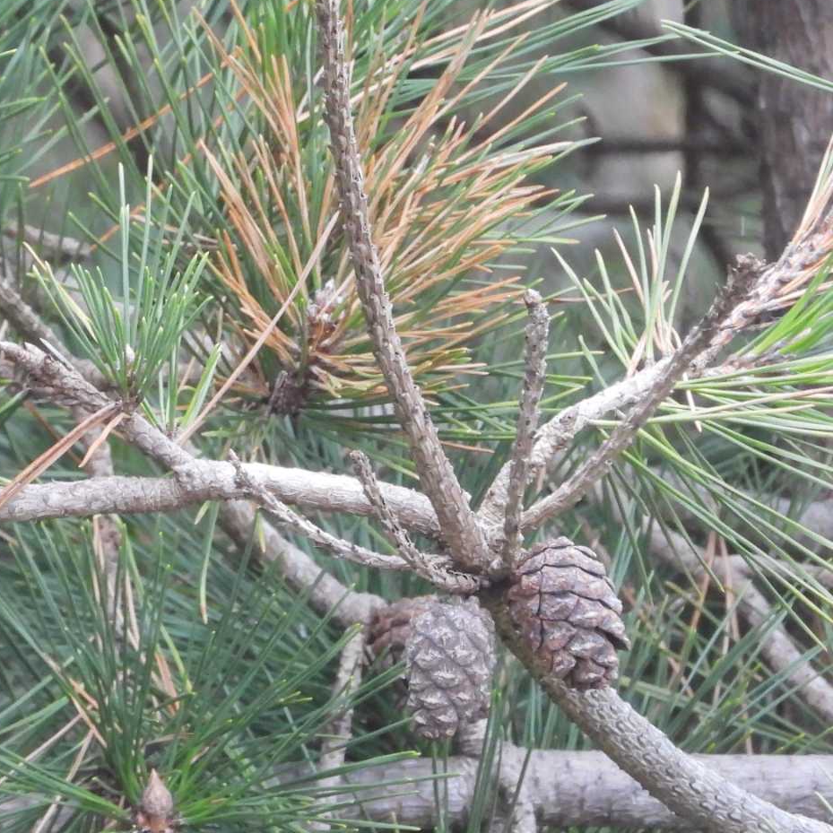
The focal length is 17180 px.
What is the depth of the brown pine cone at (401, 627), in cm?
609.8
